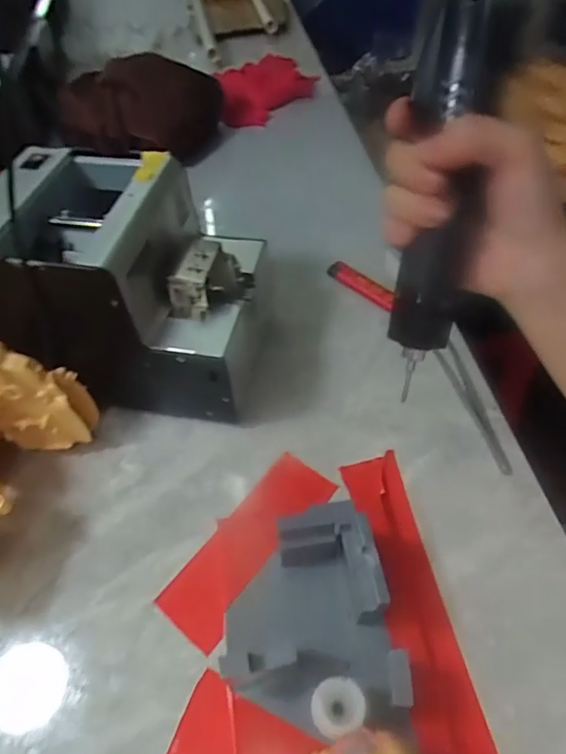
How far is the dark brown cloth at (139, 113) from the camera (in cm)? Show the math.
Edges: (58, 96), (222, 112)
Real span ≈ 20.6 cm
Span in pixels = sqrt((222 - 58)^2 + (112 - 96)^2) = 165 px
Focal length ≈ 500 px
Depth = focal length * real span / span in pixels = 500 * 20.6 / 165 = 62.4 cm
